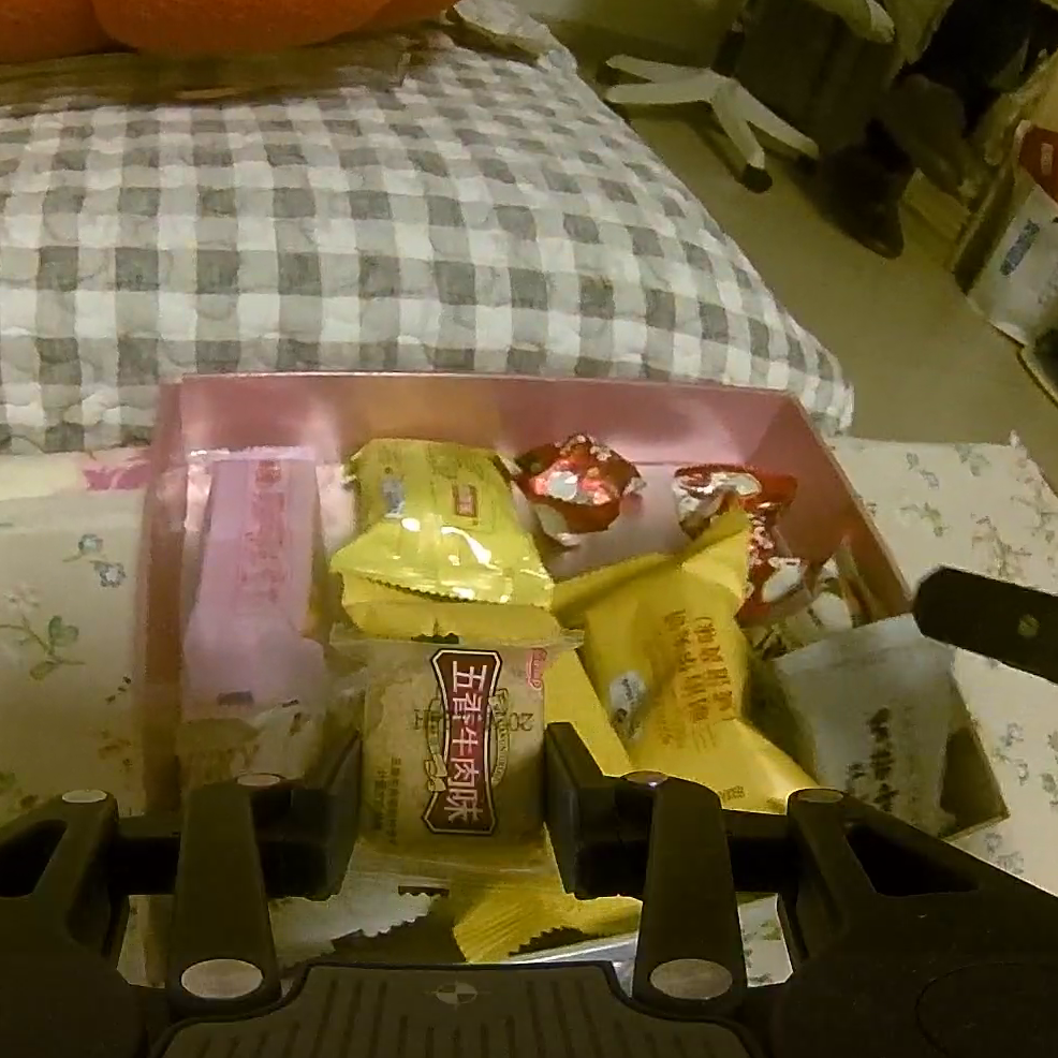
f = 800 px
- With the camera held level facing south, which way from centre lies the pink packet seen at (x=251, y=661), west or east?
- East.
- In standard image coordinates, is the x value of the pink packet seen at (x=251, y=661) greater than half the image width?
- No.
